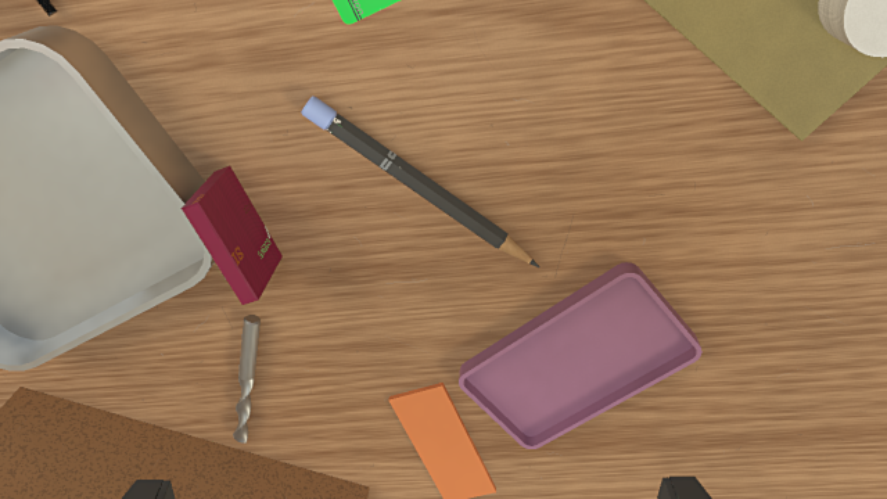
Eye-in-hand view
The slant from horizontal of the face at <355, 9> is 0°.
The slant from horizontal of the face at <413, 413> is 0°.
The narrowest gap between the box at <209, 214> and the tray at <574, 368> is 12cm.
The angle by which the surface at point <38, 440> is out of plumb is 0°.
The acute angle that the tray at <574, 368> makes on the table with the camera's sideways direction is 41°.
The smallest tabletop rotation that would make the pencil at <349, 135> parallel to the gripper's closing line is 35°.
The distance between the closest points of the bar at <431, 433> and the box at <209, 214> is 11cm.
